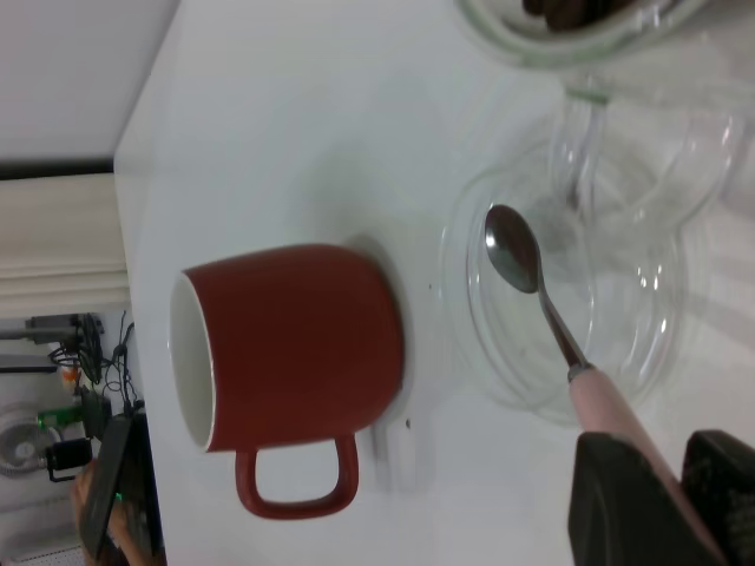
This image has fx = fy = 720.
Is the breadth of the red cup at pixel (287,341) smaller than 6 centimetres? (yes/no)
no
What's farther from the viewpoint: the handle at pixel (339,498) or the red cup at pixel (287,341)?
The handle lies farther out.
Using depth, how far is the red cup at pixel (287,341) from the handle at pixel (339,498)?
Around 0.090 metres.
